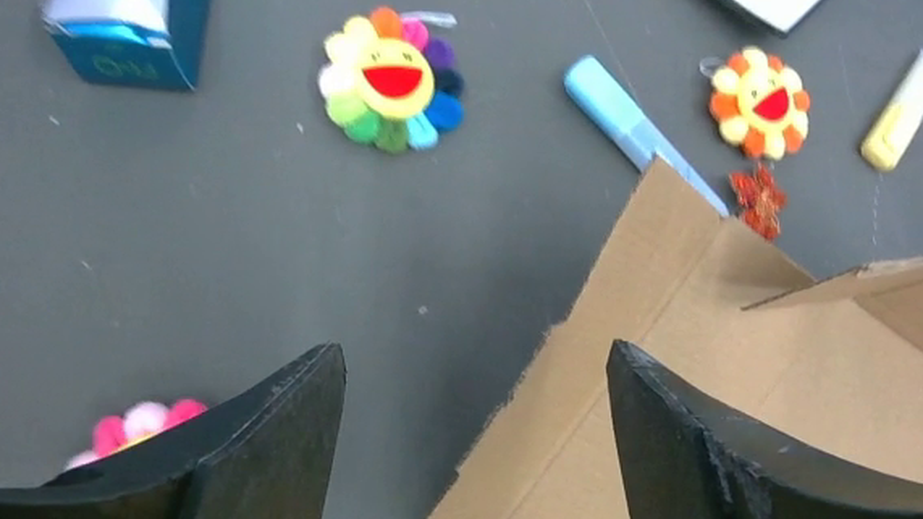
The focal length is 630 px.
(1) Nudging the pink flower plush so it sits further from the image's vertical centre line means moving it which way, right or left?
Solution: left
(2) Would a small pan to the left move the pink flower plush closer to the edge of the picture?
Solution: no
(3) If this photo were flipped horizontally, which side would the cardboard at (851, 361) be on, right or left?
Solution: left
